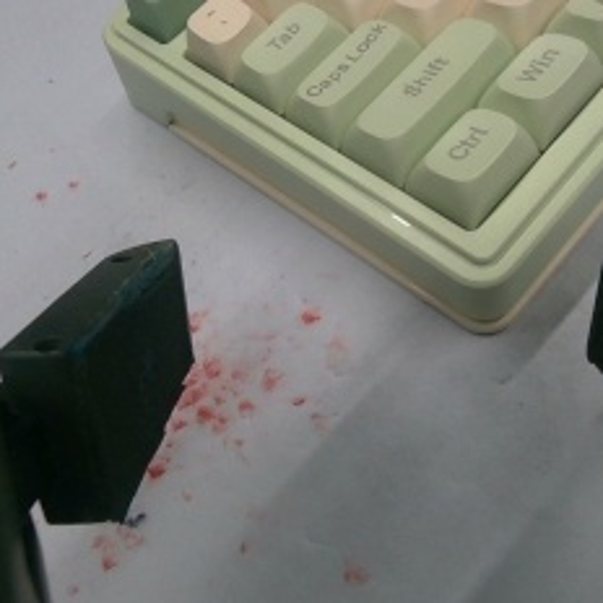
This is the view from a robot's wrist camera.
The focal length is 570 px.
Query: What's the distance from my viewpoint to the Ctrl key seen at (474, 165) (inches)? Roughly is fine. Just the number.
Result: 4
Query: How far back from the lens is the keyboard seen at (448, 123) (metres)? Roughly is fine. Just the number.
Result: 0.12
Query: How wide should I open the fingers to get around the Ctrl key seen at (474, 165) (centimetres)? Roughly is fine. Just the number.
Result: 2
